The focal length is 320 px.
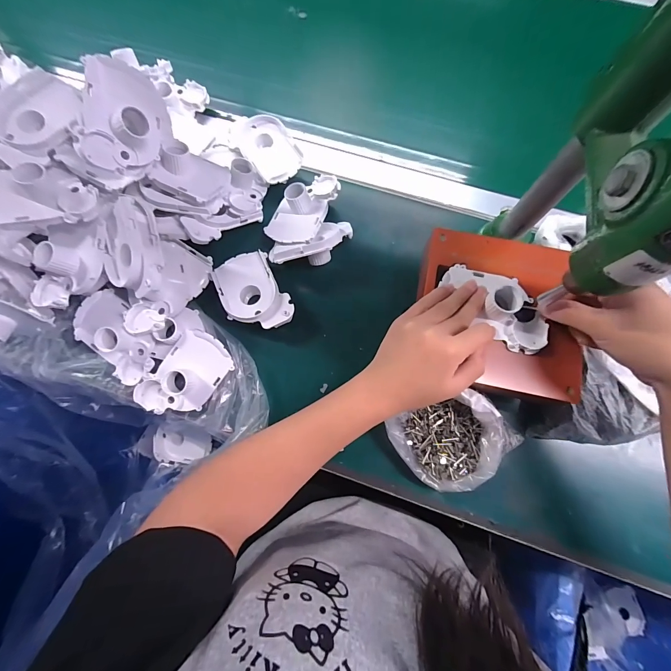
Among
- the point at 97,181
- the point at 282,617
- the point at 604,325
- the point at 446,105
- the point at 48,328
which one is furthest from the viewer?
the point at 446,105

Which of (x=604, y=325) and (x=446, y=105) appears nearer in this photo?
(x=604, y=325)

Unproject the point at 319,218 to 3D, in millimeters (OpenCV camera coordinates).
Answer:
(-19, -141, 384)

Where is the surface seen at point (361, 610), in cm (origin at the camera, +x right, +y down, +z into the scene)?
(2.0, 20.6, 23.9)

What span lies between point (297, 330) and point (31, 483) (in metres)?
0.628

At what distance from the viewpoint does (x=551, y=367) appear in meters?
0.292

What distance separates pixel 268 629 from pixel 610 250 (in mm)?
309

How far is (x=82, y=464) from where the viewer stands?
60.1 cm

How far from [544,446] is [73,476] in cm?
81.2

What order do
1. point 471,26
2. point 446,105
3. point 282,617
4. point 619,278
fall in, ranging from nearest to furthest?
point 619,278, point 282,617, point 471,26, point 446,105

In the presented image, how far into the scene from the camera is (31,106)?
310mm

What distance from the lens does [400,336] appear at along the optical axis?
0.910ft

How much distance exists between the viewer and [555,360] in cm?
29.3

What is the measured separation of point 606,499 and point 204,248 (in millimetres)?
517

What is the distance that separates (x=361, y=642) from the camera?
0.700 feet

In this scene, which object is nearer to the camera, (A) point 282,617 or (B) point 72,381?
(A) point 282,617

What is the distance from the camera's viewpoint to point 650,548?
1.010ft

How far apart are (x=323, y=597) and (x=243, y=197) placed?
40.5 cm

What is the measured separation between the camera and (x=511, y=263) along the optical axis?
32.0 cm

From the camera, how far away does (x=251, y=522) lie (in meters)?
0.288

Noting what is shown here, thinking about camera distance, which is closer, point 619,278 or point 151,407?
point 619,278

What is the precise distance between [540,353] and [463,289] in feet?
0.303

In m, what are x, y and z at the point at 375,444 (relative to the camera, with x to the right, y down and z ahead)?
(0.044, 0.120, 0.350)
